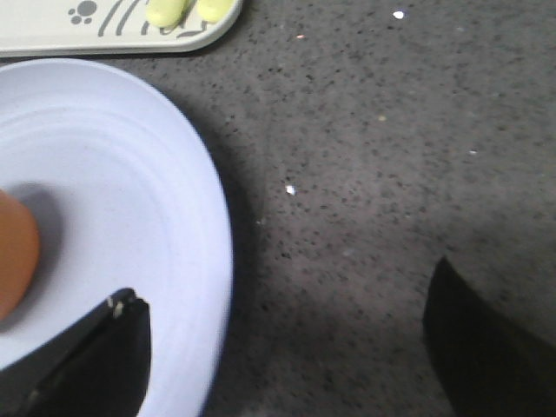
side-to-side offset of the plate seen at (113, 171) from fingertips left: 8.7 cm
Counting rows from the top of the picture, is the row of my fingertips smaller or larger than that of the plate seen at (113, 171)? larger
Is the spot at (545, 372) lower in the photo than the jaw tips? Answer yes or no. yes
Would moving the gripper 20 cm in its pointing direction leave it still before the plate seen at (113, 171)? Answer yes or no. no
